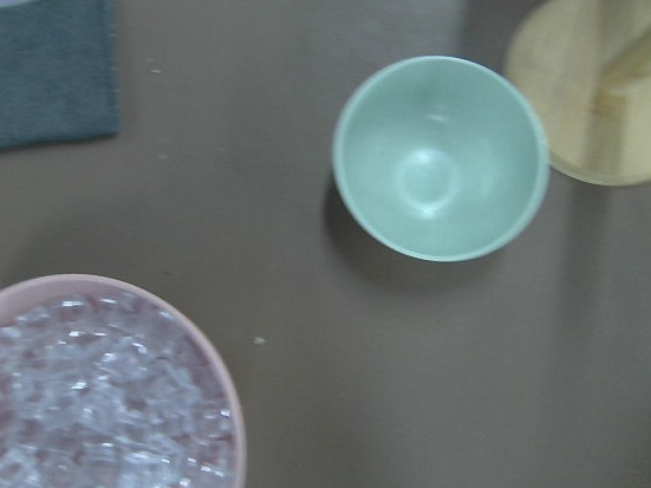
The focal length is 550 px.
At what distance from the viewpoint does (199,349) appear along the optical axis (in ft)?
1.080

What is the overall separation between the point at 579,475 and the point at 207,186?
0.338 meters

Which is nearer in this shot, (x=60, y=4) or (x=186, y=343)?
(x=186, y=343)

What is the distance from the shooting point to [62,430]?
349mm

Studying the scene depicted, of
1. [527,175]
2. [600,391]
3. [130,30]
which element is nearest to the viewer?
[527,175]

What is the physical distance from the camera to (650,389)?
391 mm

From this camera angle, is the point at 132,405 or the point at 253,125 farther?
the point at 253,125

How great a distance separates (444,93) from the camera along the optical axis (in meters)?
0.382

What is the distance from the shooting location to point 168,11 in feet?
1.398

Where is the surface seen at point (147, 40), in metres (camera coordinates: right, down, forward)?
(-0.141, -0.161, 0.425)

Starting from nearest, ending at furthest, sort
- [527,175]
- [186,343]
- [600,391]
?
[186,343] < [527,175] < [600,391]

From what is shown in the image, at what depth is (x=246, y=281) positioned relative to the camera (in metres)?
0.407

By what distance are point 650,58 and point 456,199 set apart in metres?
0.146

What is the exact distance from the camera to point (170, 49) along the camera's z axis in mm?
424

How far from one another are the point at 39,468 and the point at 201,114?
0.882 ft

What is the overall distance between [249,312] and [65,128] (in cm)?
20.0

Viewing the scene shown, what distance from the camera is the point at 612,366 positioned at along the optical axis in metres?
0.393

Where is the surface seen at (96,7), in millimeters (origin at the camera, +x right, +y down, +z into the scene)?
(-179, -184, 417)

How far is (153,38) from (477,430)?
1.260 feet

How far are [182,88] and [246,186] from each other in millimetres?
93

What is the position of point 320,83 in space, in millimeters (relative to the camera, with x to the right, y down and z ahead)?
(-4, -124, 418)

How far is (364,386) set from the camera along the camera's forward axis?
398 mm

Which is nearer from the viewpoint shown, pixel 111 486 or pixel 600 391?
pixel 111 486
